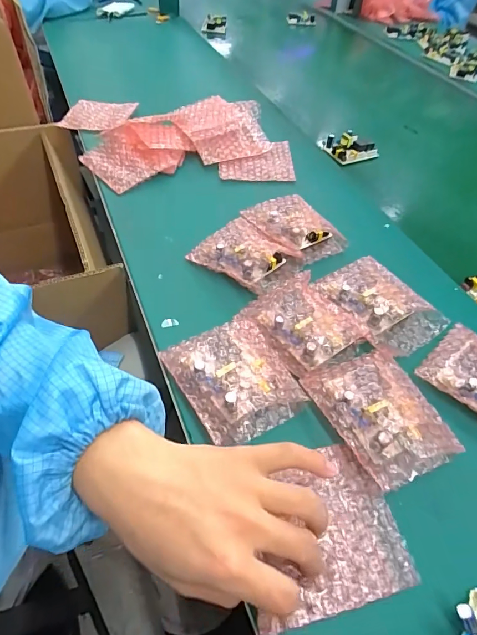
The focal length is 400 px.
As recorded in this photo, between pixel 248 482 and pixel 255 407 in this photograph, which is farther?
pixel 255 407

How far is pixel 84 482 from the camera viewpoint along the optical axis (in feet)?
0.825

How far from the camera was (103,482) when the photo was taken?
246mm

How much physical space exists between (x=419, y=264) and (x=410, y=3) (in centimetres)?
129.2

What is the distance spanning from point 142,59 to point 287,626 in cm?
128.0

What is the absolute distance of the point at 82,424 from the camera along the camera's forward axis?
9.87 inches

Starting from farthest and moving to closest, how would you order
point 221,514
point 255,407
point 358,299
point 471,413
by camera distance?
point 358,299 → point 471,413 → point 255,407 → point 221,514

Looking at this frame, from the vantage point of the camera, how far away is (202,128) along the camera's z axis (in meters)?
0.623

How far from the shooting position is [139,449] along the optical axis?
25.5 cm

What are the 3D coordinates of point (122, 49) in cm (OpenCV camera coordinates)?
(-32.0, -74.6, 108.6)

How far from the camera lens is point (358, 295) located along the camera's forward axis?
0.417 metres

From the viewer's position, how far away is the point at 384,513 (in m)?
0.307

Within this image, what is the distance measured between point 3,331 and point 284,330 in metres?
0.239

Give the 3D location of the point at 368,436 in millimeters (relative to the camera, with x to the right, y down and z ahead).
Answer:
(103, 94, 318)

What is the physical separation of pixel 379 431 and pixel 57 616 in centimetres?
35.3

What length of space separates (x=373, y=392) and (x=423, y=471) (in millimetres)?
72

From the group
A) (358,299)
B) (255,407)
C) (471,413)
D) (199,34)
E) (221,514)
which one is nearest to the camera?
(221,514)

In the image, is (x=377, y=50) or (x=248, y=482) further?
(x=377, y=50)

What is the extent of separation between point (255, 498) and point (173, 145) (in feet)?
1.755

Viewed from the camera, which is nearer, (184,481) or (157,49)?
(184,481)

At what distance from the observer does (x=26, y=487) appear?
9.02 inches

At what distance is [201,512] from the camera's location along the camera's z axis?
0.232m

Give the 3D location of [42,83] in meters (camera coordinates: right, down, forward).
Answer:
(-0.330, -0.396, 0.667)
